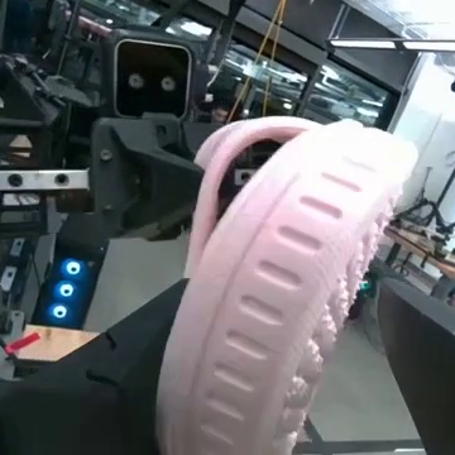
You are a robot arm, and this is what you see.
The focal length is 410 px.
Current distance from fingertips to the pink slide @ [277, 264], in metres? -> 0.045 m
